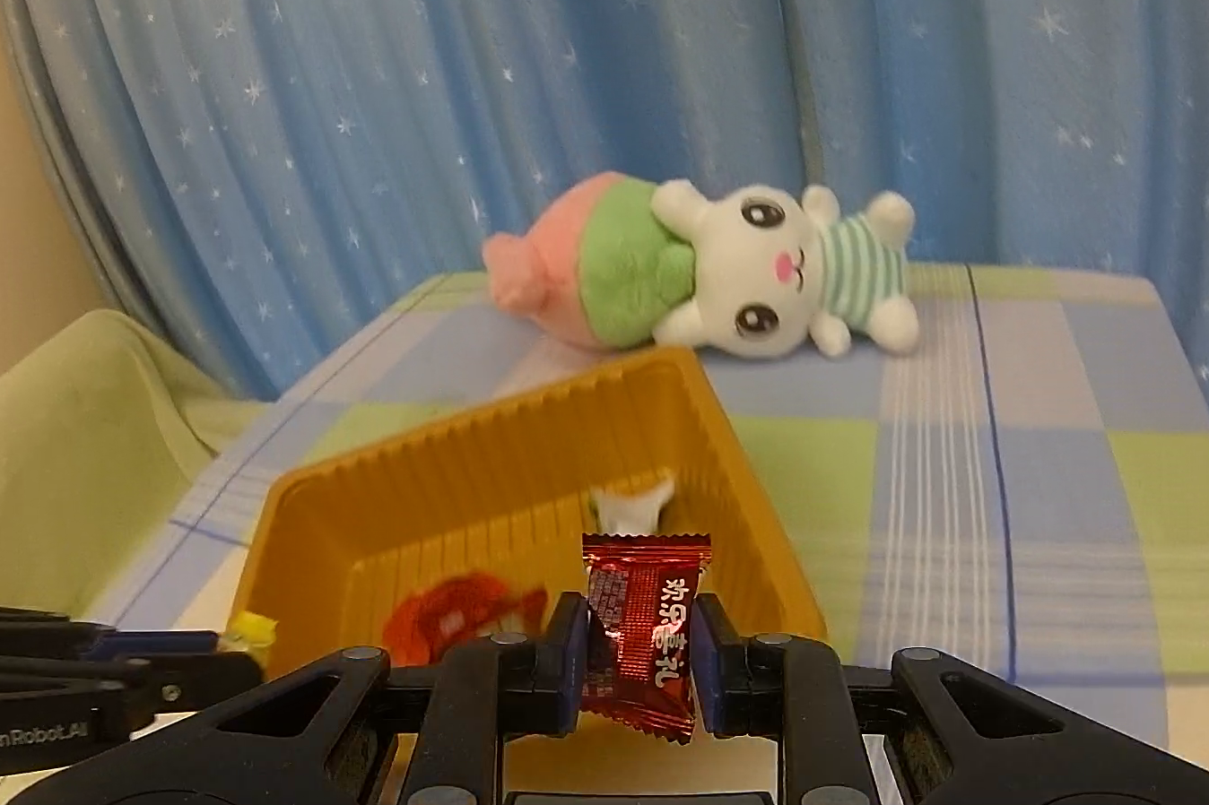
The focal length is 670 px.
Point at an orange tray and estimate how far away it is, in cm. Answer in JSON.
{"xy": [492, 486], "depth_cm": 39.3}
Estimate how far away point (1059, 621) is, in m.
0.26
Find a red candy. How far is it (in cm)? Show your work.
Location: (641, 579)
Endpoints: (645, 730), (647, 536)
Size in the image = √((647 − 645)² + (730 − 536)²) = 194 px
True size ≈ 4.3 cm
Depth = focal length × true size ÷ size in the image = 670 × 4.3 ÷ 194 = 14.9 cm
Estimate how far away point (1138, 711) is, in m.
0.21
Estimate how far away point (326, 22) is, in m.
0.65
